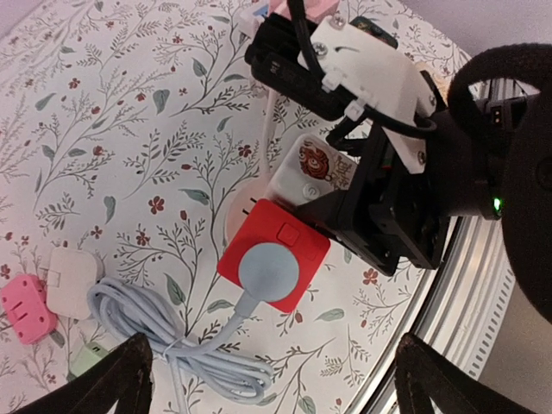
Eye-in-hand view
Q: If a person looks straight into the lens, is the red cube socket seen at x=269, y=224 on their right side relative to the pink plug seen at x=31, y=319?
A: No
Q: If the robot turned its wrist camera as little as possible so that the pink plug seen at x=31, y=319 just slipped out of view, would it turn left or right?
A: Right
